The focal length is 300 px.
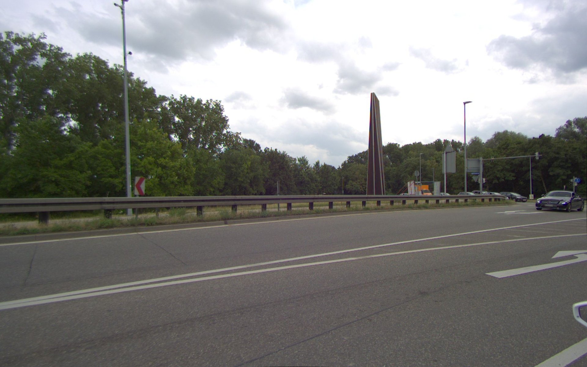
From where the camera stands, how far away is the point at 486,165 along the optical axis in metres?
64.7

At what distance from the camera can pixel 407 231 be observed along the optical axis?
907 cm

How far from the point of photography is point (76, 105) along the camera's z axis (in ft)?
203

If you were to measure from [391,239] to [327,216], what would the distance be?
176 inches

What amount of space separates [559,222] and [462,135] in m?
14.4

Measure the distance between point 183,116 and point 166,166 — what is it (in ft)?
97.0

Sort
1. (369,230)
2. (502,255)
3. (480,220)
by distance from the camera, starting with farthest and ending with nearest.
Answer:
1. (480,220)
2. (369,230)
3. (502,255)

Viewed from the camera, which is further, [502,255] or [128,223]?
[128,223]

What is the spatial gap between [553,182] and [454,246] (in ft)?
231

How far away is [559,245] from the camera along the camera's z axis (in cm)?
761

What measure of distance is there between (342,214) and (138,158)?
43844 mm

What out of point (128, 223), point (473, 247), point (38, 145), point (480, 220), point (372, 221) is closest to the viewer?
point (473, 247)

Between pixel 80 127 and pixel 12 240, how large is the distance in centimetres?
6882

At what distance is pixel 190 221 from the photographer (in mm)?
8934

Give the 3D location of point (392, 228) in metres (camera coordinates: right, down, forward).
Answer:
(3.05, 1.31, 9.50)

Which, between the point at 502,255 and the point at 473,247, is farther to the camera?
the point at 473,247

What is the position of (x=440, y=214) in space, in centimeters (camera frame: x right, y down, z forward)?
(718, 135, 1491)

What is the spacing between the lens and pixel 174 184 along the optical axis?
4884cm

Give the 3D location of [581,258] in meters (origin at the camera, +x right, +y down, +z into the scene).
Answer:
(5.81, 1.43, 6.12)

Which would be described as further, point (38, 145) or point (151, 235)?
point (38, 145)

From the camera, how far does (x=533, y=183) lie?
211ft

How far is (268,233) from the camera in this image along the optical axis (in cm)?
785

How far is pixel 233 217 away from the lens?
10.0 meters
